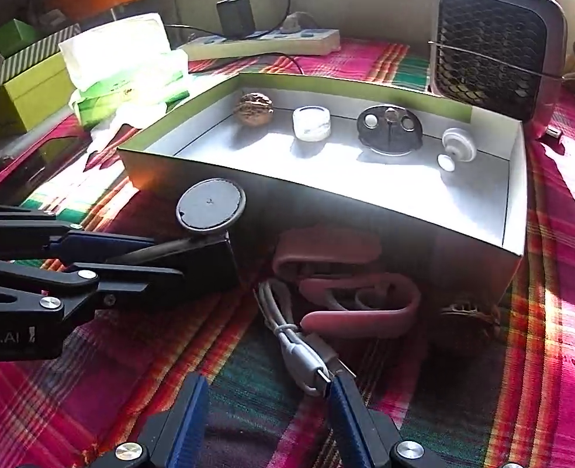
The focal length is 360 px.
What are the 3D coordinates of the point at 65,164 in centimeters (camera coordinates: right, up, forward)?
(-22.2, 7.9, 31.3)

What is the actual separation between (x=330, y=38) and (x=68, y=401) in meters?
0.51

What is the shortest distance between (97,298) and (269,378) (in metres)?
0.07

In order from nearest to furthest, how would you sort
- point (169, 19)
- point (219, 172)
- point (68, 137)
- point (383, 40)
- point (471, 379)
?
point (471, 379) → point (219, 172) → point (68, 137) → point (383, 40) → point (169, 19)

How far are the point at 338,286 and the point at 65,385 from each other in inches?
5.31

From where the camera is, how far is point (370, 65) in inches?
15.98

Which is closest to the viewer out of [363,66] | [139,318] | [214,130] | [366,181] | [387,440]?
[387,440]

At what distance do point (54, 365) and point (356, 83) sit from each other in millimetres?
274

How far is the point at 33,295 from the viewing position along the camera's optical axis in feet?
0.30

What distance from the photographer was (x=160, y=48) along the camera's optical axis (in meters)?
0.37

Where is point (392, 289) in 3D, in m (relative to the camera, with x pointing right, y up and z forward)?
(0.043, -0.021, 0.140)

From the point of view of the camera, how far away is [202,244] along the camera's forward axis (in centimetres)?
15.6

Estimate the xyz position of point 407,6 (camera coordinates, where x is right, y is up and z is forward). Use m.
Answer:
(0.202, 0.387, 0.492)

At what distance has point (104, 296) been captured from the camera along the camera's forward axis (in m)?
0.12

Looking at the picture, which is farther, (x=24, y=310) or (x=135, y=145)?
(x=135, y=145)

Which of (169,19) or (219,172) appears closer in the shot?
(219,172)

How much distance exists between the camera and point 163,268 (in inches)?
5.84

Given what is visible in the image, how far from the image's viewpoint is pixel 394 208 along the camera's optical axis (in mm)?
143

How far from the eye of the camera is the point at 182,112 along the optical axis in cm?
26.1

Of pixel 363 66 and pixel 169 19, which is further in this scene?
pixel 169 19

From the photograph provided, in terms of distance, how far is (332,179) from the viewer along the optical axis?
222mm

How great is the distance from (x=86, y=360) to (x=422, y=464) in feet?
0.50

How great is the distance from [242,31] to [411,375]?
1.738ft
